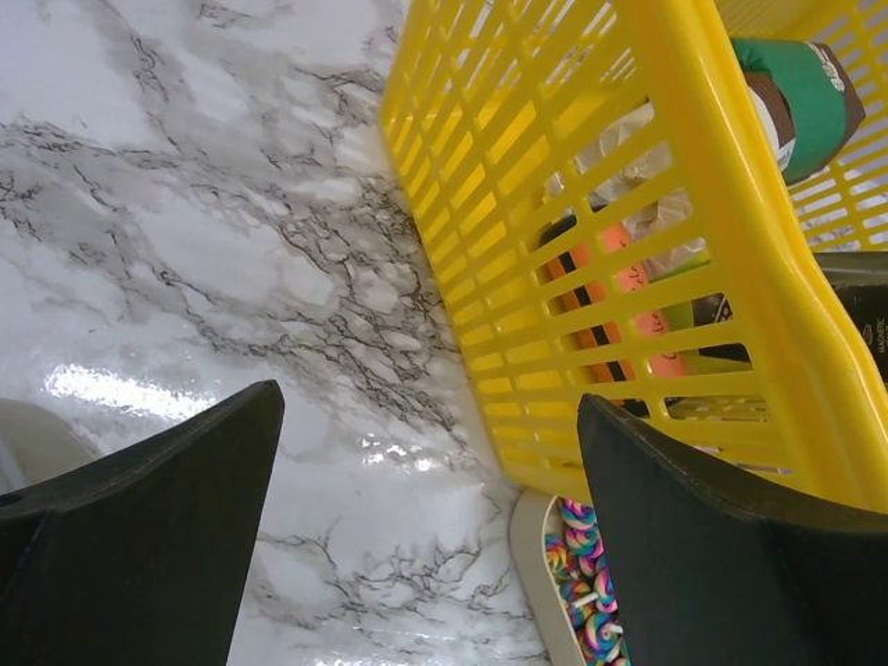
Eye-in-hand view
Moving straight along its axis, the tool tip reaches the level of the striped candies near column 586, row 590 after 1.3 centimeters.
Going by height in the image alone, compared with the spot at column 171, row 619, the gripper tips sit higher.
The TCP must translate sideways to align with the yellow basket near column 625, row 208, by 6.2 centimeters to the right.
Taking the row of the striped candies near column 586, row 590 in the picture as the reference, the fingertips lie above it.
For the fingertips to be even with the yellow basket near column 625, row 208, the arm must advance 5.9 centimeters.
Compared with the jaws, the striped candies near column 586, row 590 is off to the right.
